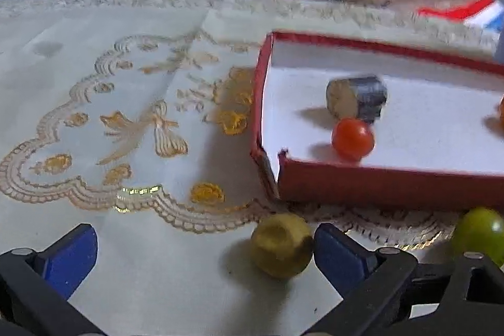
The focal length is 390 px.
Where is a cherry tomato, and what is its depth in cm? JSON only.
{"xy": [352, 139], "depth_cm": 22.8}
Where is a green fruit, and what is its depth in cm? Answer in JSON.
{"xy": [480, 242], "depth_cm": 14.8}
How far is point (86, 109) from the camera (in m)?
0.294
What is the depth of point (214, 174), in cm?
23.0
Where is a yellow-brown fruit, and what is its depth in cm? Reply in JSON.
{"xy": [281, 253], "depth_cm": 15.7}
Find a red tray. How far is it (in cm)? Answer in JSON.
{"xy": [443, 191], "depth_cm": 18.3}
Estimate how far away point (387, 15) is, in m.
0.575
